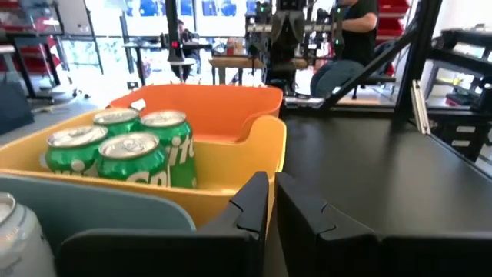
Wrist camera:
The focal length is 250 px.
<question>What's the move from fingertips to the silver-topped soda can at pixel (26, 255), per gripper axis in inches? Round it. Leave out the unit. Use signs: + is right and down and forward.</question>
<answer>-6, 2, 1</answer>
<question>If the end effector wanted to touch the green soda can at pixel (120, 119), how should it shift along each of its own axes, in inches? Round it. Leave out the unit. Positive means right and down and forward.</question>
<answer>-7, 1, 8</answer>
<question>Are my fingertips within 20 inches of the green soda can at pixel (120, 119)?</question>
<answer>yes</answer>
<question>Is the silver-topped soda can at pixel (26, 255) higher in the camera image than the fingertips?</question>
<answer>no</answer>
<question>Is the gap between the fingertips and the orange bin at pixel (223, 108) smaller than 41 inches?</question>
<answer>yes</answer>
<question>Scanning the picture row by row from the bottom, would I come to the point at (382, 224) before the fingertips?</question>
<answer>yes</answer>
